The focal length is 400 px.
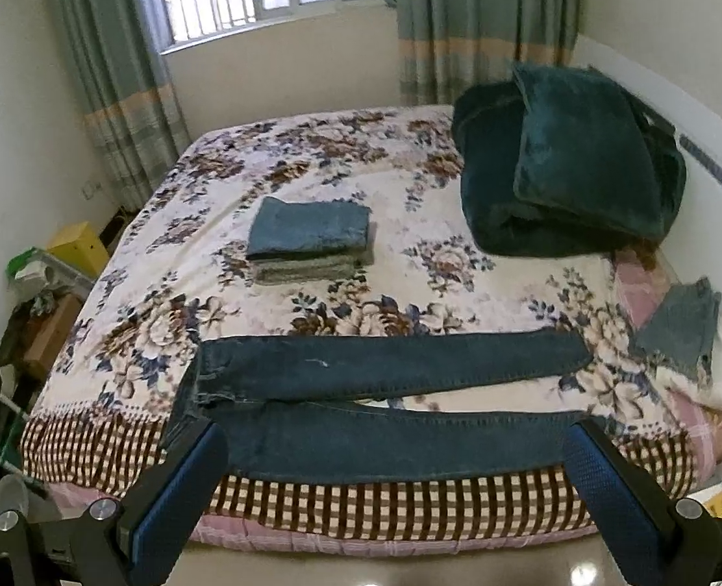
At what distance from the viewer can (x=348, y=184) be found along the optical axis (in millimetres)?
1262

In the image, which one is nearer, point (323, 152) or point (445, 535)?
point (445, 535)

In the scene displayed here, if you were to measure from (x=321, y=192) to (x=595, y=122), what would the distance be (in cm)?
85.3

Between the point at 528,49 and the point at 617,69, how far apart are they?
489 millimetres

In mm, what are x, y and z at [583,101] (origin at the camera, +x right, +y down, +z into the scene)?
(591, -530, 859)

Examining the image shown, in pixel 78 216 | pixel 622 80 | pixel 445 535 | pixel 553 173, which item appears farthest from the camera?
pixel 78 216

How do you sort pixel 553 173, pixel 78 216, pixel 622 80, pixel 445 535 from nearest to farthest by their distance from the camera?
pixel 445 535, pixel 553 173, pixel 622 80, pixel 78 216

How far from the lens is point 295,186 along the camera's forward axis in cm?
129.2

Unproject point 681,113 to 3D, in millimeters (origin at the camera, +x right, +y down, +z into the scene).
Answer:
(995, -587, 846)

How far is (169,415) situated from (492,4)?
6.589ft

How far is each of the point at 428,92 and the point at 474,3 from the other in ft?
1.724

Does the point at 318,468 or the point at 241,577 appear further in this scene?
the point at 241,577

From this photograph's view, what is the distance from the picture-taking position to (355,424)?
0.708 metres

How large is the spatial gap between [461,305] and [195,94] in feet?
6.157

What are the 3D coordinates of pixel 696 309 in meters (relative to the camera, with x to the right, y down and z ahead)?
(0.856, 0.037, 0.745)

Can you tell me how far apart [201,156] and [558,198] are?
143.1 cm

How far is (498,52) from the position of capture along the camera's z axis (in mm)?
1587

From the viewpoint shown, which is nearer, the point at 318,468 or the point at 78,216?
the point at 318,468

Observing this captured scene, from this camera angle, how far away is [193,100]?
187.8 centimetres

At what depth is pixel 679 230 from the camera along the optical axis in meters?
0.898

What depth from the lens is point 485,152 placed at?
3.341ft

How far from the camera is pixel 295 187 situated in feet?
4.217

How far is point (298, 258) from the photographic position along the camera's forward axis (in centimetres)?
93.3
